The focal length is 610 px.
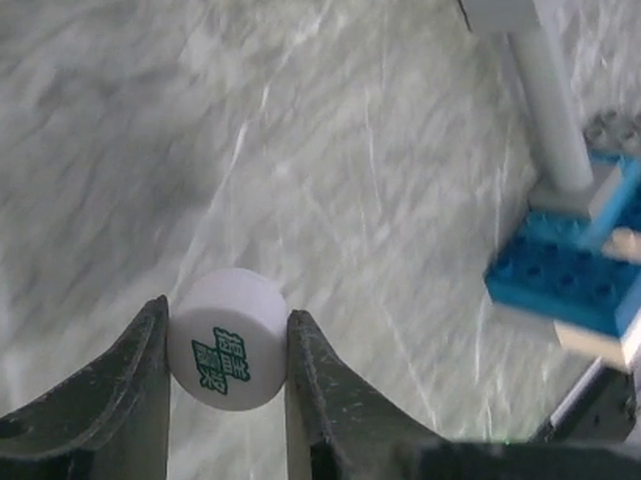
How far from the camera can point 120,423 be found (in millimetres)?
75

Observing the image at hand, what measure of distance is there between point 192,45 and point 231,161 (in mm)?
38

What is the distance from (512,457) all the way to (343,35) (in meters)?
0.205

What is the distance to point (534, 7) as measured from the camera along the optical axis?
0.237 meters

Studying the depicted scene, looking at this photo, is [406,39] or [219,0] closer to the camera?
[219,0]

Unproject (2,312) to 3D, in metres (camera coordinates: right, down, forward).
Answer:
(-0.087, 0.020, 0.159)

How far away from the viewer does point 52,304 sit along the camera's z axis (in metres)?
0.168

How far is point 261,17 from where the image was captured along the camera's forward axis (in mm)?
196

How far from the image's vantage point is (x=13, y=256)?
0.520ft

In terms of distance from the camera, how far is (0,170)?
15.2cm

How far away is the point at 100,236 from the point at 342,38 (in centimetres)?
11.1

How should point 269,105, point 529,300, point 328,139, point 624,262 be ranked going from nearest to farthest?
point 269,105 → point 328,139 → point 624,262 → point 529,300

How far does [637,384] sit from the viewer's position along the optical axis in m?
0.452

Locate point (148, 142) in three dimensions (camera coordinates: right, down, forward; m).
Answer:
(-0.051, -0.029, 0.179)

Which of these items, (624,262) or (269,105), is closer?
(269,105)

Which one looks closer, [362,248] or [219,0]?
[219,0]

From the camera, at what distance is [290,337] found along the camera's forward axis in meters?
0.120

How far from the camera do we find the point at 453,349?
0.305 m

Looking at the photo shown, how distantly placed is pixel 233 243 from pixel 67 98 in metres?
0.072

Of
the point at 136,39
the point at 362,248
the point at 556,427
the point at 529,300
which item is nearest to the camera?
the point at 136,39

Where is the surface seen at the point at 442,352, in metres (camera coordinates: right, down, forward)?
(0.058, 0.054, 0.299)

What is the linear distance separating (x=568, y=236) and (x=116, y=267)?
216mm

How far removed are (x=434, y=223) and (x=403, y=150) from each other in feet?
0.133
